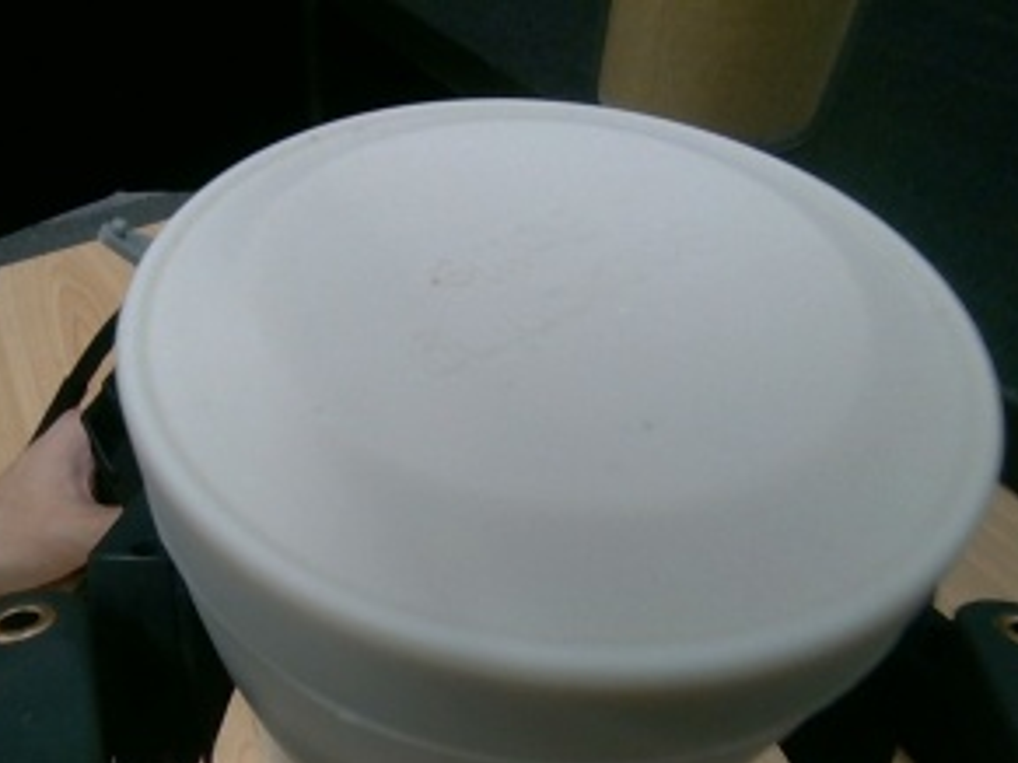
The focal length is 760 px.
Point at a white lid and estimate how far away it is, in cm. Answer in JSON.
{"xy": [561, 390], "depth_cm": 6.2}
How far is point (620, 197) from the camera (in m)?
0.078
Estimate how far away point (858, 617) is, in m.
0.050
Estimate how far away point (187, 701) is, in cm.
7.6
